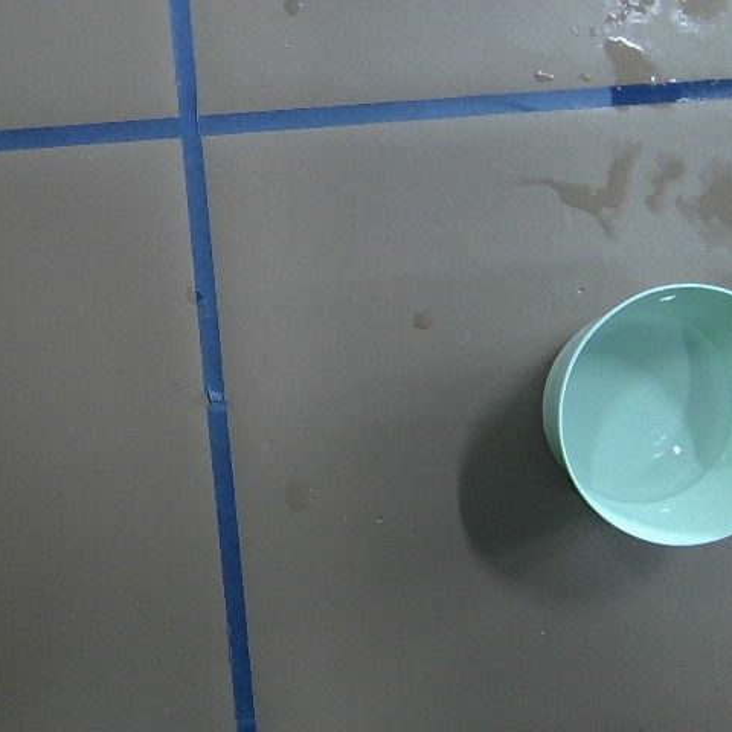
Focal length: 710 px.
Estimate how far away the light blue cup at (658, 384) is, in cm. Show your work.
Actual size ≈ 11.5 cm
Opposite edges: (658, 288), (658, 542)
Size in the image = 542 - 288 = 254 px
Depth = focal length · actual size / size in the image = 710 · 11.5 / 254 = 32.1 cm
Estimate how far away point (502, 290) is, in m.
0.355
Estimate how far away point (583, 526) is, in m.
0.362
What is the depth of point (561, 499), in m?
0.361
